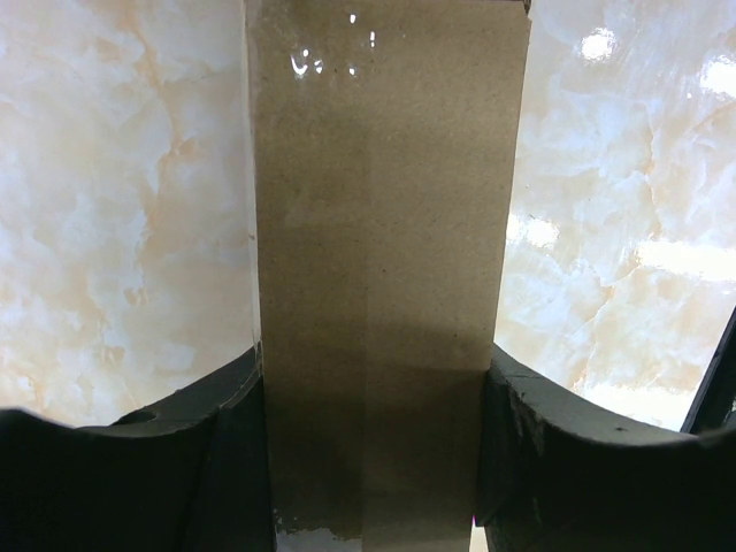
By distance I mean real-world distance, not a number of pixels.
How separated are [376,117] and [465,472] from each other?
83 mm

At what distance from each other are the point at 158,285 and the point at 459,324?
13.7 centimetres

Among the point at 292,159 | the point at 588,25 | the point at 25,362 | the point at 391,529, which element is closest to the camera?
the point at 292,159

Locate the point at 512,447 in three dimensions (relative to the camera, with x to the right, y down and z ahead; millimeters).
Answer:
(26, 33, 85)

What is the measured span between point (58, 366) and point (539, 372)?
213 mm

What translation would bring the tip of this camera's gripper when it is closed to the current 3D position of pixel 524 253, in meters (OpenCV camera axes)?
(0.063, -0.029, 0.041)

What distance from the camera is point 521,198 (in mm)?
183

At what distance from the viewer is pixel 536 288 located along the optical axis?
0.196m

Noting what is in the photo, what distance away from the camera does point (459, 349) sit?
0.098 metres

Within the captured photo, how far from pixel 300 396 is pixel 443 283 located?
0.131 ft

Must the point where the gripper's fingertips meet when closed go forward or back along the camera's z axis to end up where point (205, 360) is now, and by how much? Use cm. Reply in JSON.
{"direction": "forward", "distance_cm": 4.5}

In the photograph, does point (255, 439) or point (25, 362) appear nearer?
point (255, 439)

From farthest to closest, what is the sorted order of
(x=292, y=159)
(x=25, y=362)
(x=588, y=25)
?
(x=25, y=362), (x=588, y=25), (x=292, y=159)

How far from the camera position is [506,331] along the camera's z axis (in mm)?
201

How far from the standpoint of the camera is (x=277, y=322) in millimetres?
94

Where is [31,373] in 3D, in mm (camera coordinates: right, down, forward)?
(-146, 41, 189)

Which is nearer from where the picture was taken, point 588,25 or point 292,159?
point 292,159

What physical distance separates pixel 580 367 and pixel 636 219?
0.071 m

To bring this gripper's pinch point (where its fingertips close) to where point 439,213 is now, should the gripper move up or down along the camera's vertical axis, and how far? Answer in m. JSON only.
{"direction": "up", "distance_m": 0.032}

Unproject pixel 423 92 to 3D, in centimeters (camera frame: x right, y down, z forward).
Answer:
(0.9, -3.4, 8.2)

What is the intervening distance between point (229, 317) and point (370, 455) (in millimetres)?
106

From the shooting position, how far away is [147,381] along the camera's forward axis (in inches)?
7.66

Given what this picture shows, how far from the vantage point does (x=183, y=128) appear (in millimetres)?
166

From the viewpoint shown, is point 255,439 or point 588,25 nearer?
point 255,439

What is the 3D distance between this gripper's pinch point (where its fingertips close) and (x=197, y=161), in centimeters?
9.5

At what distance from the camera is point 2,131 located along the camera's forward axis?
0.162 meters

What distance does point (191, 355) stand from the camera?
193mm
